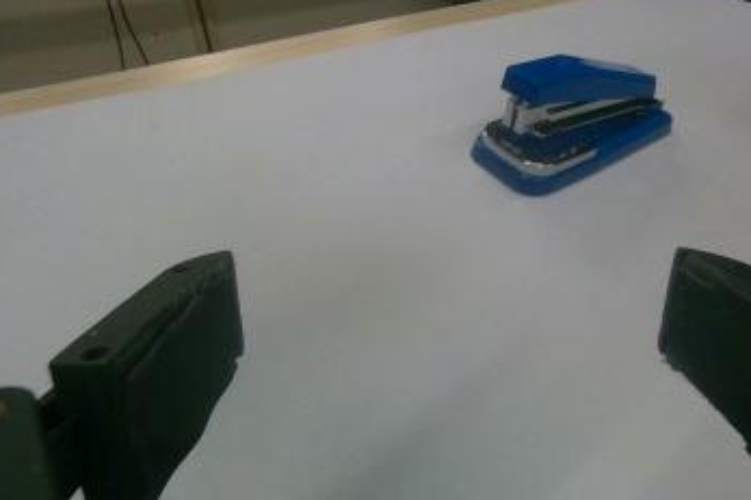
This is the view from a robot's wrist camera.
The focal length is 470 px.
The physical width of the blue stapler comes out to 2.7 inches.
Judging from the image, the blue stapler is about 4.6 inches long.
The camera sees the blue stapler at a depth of 10.4 inches.
